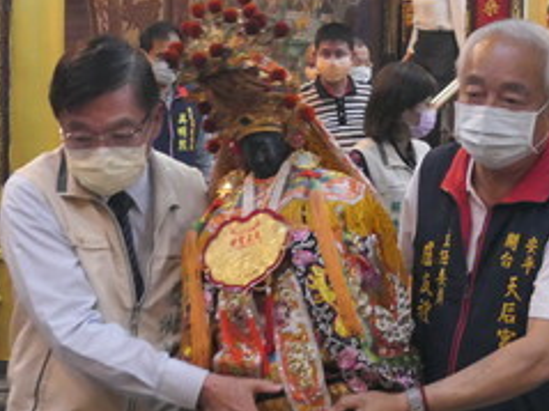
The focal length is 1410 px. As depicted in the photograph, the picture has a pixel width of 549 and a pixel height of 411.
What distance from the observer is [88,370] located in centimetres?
214

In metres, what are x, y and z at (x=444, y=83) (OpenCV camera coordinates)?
(1.13, -0.81, 9.45)

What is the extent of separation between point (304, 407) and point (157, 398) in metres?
0.23

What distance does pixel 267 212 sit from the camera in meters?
2.14

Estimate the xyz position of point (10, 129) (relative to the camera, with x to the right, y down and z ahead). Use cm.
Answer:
(-95, -27, 503)

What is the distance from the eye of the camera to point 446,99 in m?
7.51

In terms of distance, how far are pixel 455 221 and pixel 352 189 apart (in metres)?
0.23

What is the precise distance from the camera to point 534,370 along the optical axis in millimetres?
2134

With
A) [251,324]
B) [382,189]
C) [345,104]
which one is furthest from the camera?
[345,104]

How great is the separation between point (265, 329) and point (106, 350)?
24cm

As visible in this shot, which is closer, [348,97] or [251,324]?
[251,324]

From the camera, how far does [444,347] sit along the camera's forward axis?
227cm

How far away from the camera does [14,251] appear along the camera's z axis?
87.7 inches

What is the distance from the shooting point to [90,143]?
2.21 meters

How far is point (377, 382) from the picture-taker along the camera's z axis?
2143 millimetres

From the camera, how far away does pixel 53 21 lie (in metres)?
5.07

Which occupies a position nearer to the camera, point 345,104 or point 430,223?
point 430,223

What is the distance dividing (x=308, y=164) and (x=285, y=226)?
0.14 meters

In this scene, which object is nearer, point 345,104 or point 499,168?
point 499,168

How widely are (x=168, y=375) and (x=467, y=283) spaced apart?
1.70 ft

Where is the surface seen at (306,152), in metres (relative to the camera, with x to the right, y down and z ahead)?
(0.05, -0.08, 2.25)

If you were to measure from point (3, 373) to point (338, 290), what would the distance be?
3226 millimetres

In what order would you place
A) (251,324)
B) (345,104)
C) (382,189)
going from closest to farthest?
1. (251,324)
2. (382,189)
3. (345,104)
